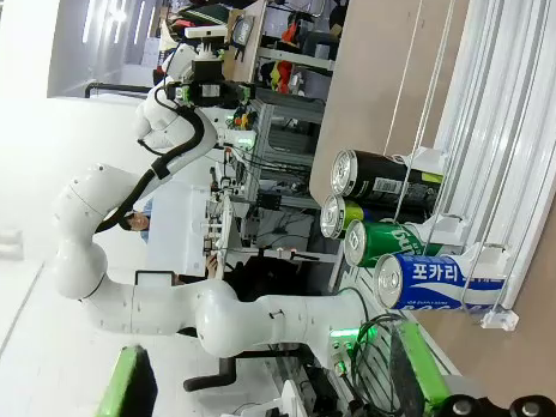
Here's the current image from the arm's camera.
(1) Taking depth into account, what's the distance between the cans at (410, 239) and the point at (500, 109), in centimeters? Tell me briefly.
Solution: Approximately 18cm.
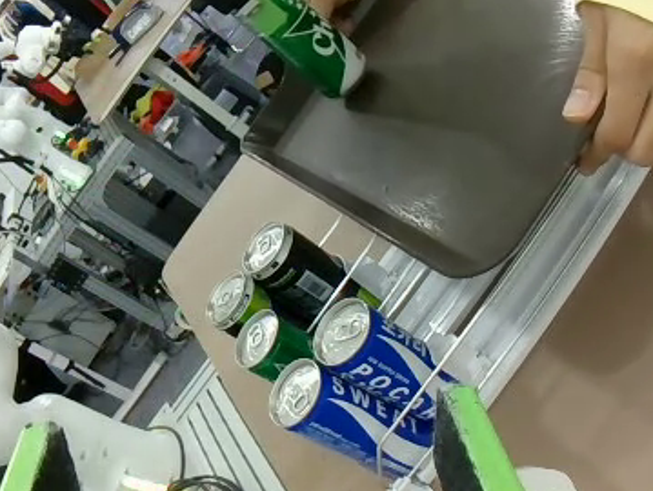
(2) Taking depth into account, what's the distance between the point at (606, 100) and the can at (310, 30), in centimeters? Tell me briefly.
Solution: Approximately 27cm.
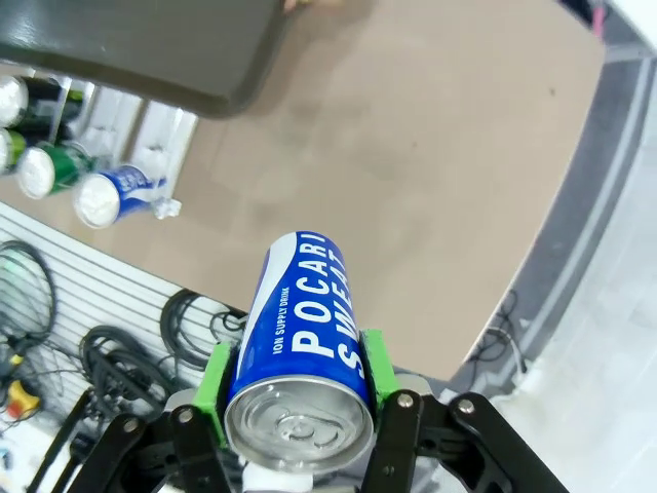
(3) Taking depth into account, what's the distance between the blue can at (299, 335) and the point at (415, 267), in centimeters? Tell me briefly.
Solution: Approximately 39cm.
